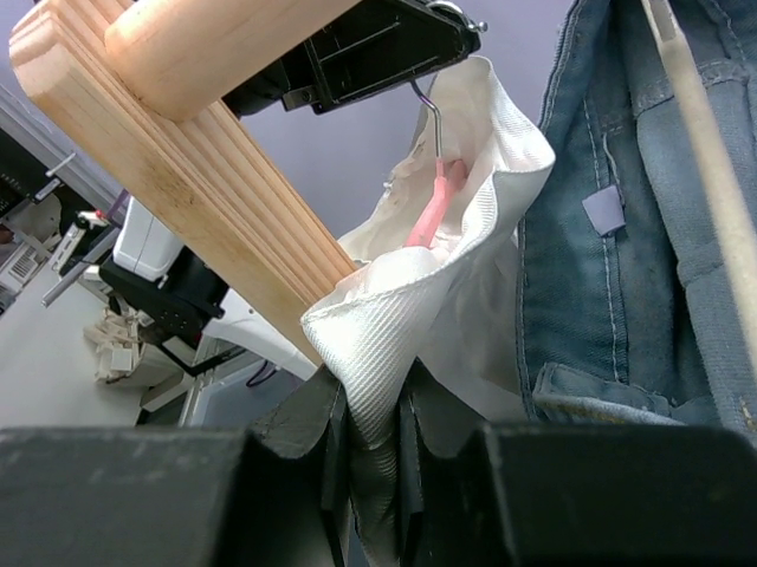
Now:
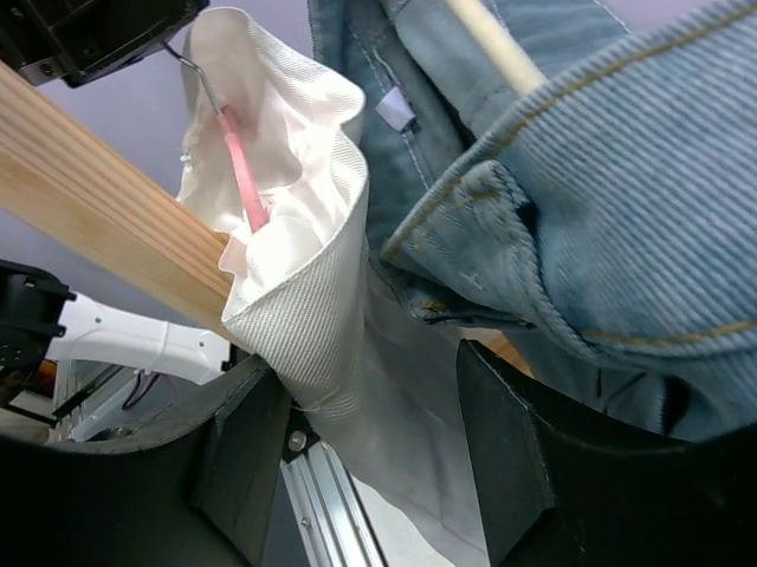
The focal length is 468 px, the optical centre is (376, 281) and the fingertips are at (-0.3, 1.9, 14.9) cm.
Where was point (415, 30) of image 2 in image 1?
[660, 139]
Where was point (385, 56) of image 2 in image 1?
[613, 147]
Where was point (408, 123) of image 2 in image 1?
[614, 230]
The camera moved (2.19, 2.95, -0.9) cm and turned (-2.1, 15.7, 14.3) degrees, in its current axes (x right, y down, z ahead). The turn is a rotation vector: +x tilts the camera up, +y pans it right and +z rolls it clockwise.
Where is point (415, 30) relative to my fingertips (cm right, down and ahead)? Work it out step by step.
Match in image 1: (660, 139)
Lens distortion: small
With the camera's turn undone = (660, 139) rotated by (2.1, -15.7, -14.3) degrees = (470, 91)
Parallax in y = 91 - 30 = 61 px
Pixels from centre = 91 - 281 = -190 px
Depth = (focal length * move down - pixels from centre * move ahead) / parallax = (468 * 2.95 - (-190) * (-0.9)) / 61 = (1380.6 - 171) / 61 = 1209.6 / 61 = 19.8 cm
Right of the camera: about 1.7 cm
Down from the camera: about -10.8 cm
Offset = (right, down, depth) - fingertips = (1.7, -10.8, 19.8) - (-0.3, 1.9, 14.9) = (2.0, -12.7, 4.9) cm
Would the fingertips close on that exact spot? no
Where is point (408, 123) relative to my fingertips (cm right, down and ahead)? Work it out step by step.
Match in image 1: (614, 230)
Lens distortion: small
With the camera's turn undone = (614, 230) rotated by (2.1, -15.7, -14.3) degrees = (452, 180)
Parallax in y = 180 - 123 = 57 px
Pixels from centre = 180 - 281 = -101 px
Depth = (focal length * move down - pixels from centre * move ahead) / parallax = (468 * 2.95 - (-101) * (-0.9)) / 57 = (1380.6 - 90.9) / 57 = 1289.7 / 57 = 22.6 cm
Right of the camera = (x - centre x) * depth / focal length = (408 - 376) * 22.6 / 468 = 1.5 cm
Down from the camera = (y - centre y) * depth / focal length = (123 - 281) * 22.6 / 468 = -7.6 cm
Offset = (right, down, depth) - fingertips = (1.5, -7.6, 22.6) - (-0.3, 1.9, 14.9) = (1.8, -9.5, 7.7) cm
Would the fingertips close on that exact spot? no
